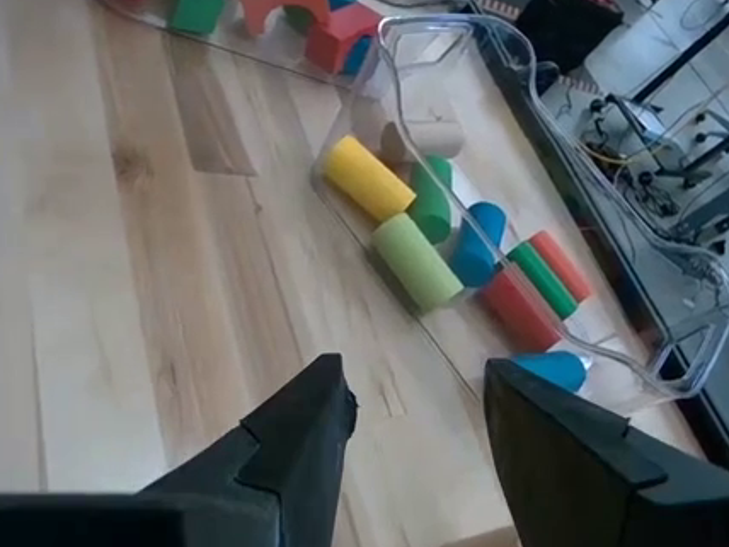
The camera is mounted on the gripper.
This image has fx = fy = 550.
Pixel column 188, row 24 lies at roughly 377 millimetres from the camera.
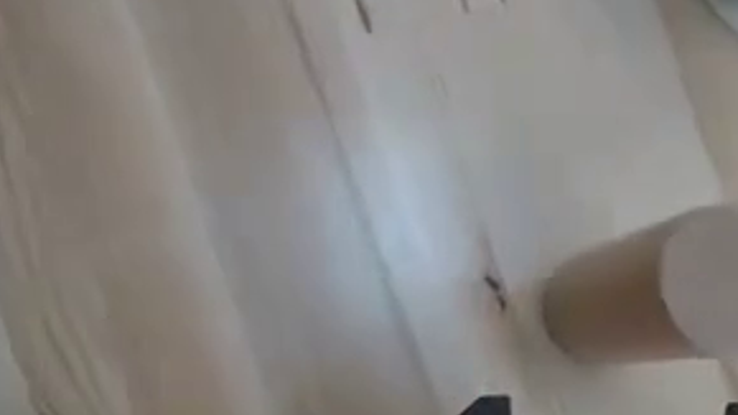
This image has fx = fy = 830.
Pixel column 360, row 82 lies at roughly 209 millimetres from the camera.
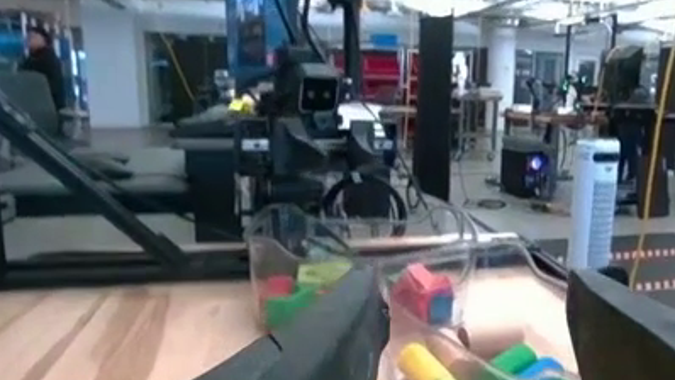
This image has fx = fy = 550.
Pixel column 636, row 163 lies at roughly 4401 millimetres from the camera.
